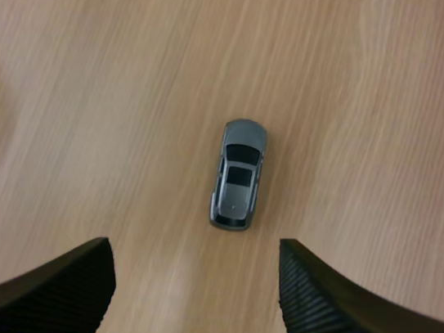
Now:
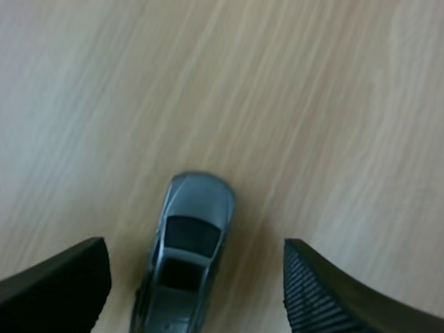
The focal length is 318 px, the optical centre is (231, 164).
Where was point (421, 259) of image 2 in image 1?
[395, 167]
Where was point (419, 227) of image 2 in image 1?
[392, 146]
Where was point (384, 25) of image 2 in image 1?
[355, 14]
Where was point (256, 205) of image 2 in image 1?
[280, 140]
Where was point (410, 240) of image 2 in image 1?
[387, 155]
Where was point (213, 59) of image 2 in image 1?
[243, 49]
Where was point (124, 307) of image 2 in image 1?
[202, 210]
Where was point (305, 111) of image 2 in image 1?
[306, 76]
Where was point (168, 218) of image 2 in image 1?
[227, 145]
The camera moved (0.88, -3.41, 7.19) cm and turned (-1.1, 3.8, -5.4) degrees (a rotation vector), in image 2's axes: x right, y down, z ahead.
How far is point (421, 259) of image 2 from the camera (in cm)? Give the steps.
Match in image 1: (395, 167)
Lens distortion: small
With the camera's turn undone = (395, 167) rotated by (1.1, -3.8, 5.4) degrees = (368, 175)
Shift in y = 175 - 259 = -84 px
Pixels from centre = 175 - 164 = 11 px
Depth = (focal length × move down - pixels from centre × move ahead) / shift = (318 × (-3.41) - 11 × 7.19) / (-84) = (-1084.38 - 79.09) / (-84) = -1163.47 / (-84) = 13.9 cm
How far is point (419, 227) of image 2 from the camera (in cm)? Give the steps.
Match in image 1: (392, 146)
Lens distortion: small
With the camera's turn undone = (392, 146) rotated by (1.1, -3.8, 5.4) degrees = (368, 154)
Shift in y = 154 - 227 = -73 px
Pixels from centre = 154 - 164 = -10 px
Depth = (focal length × move down - pixels from centre × move ahead) / shift = (318 × (-3.41) - (-10) × 7.19) / (-73) = (-1084.38 - (-71.9)) / (-73) = -1012.48 / (-73) = 13.9 cm
